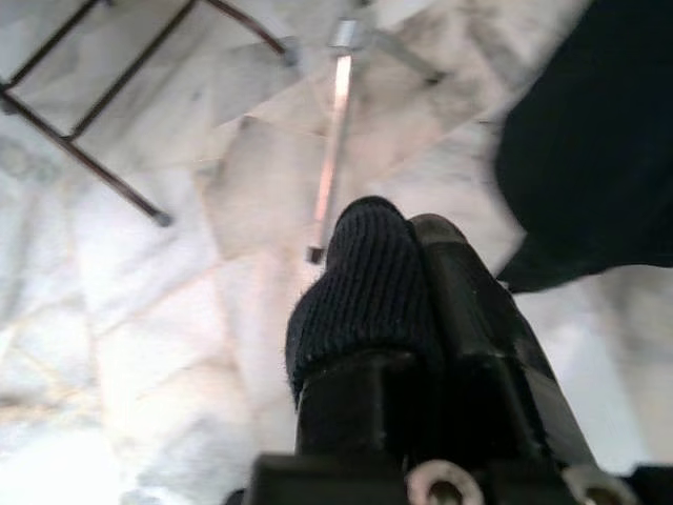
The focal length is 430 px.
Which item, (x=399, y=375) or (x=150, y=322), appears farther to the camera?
(x=150, y=322)

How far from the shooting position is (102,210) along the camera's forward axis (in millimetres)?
869

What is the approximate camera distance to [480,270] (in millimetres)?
76

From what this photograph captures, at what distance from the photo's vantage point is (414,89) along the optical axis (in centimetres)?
84.8

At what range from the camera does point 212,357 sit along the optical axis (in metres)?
0.717

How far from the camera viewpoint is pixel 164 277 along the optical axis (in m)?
0.791

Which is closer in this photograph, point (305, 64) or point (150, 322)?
point (150, 322)

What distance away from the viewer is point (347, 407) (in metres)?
0.071

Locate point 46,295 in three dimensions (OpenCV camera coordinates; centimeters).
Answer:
(-56.8, 9.3, 82.8)

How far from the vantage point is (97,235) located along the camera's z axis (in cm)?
85.2

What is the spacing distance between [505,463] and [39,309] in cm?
97.2

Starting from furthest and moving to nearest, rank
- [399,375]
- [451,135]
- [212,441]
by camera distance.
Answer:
1. [451,135]
2. [212,441]
3. [399,375]

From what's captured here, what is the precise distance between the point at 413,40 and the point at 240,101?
1.284ft

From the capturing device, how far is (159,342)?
747 millimetres

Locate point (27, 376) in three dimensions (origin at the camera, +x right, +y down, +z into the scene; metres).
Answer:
(-0.572, 0.237, 0.783)

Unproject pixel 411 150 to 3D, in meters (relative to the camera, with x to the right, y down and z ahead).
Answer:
(0.142, -0.183, 0.800)

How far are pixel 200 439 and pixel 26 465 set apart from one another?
0.327 m

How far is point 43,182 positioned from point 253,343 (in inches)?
24.79

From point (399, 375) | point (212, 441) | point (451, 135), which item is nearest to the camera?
point (399, 375)

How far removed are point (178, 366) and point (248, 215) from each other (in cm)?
29.6

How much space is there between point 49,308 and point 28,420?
200 mm

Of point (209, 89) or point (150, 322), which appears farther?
point (209, 89)

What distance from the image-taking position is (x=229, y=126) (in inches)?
34.91
